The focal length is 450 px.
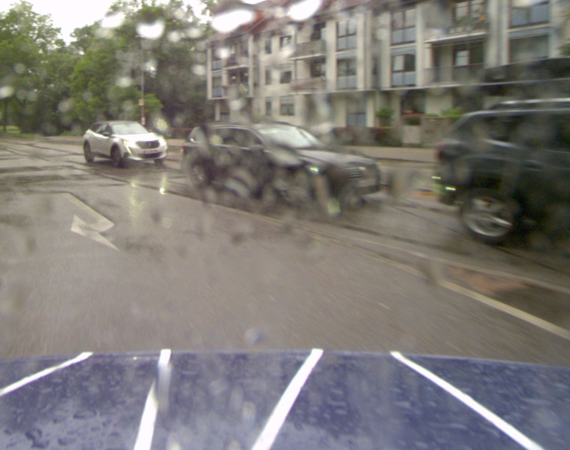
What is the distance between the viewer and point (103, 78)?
43.5m

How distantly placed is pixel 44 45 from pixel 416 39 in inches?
1972

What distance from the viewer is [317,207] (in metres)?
7.87

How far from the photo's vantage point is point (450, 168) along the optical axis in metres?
6.24

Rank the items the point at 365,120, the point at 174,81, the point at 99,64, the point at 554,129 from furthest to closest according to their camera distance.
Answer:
the point at 174,81
the point at 99,64
the point at 365,120
the point at 554,129

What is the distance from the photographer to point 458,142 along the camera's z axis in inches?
241

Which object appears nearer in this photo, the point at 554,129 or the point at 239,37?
the point at 554,129

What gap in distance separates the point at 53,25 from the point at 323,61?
44.3 m

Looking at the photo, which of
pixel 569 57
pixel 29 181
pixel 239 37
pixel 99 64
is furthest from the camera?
pixel 99 64

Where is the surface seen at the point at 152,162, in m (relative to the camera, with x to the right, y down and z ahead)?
(-4.29, -1.90, 13.98)

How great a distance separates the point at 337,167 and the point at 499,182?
2.69m

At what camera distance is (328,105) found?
3480 cm

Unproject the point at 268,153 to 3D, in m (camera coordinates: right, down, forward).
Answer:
(-0.35, -1.30, 8.45)

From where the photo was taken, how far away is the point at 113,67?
49.7m

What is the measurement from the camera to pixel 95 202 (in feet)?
28.8

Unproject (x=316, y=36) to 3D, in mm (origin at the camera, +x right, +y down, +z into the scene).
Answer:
(2506, -14992, 35700)

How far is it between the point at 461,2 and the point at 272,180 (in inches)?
989

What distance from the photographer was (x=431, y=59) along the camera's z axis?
28419 millimetres

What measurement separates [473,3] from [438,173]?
25.6 m

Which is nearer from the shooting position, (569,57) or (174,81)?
(569,57)

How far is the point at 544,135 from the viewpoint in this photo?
5.65 meters

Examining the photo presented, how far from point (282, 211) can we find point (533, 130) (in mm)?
3837

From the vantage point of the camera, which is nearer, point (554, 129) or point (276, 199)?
point (554, 129)
